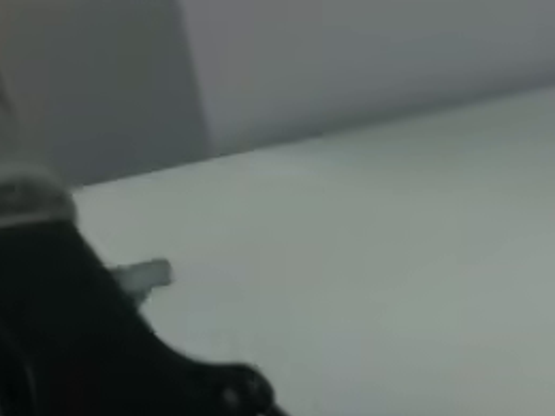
Input: Check the photo: how much farther is the point at column 84, row 65 than the point at column 312, row 114?
Output: 12.8 inches
Input: How far off is the point at column 344, row 156 from whoever took this picture?
Output: 29.5 inches
Input: Please report the distance between the lens and the point at column 240, row 235.
Output: 27.3 inches
Input: what is distance of the point at column 402, row 176 to the camera
Output: 28.4 inches
